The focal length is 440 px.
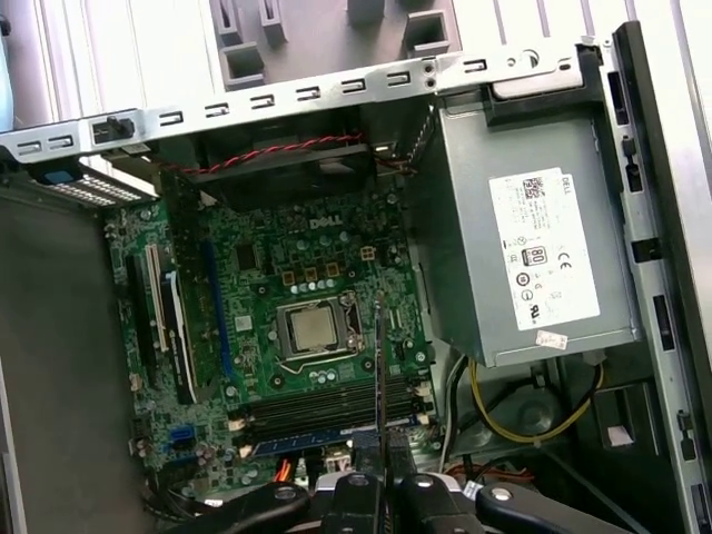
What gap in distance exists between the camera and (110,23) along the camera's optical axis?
0.387 metres

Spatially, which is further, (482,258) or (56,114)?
(56,114)

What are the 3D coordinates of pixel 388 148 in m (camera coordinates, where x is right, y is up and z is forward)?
(0.024, 0.084, 0.301)

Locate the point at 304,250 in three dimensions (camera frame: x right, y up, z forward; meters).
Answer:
(-0.040, 0.017, 0.363)

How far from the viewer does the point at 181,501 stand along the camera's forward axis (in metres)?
0.293

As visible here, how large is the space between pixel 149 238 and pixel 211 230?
52 millimetres

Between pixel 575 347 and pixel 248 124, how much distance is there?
0.195m

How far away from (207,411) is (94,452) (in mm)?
82

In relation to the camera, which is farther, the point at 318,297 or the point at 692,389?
the point at 318,297

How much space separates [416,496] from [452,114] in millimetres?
183

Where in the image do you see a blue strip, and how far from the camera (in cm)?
(300, 443), 33.5 cm

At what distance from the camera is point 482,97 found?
22.1 cm

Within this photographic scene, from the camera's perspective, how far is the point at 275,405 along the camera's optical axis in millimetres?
352

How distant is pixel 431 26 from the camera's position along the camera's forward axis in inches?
13.70

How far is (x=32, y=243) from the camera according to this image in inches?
11.13

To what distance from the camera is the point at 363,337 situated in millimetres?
359

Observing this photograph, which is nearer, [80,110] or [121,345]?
[121,345]

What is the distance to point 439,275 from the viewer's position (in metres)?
0.301

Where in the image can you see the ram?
(378, 391)
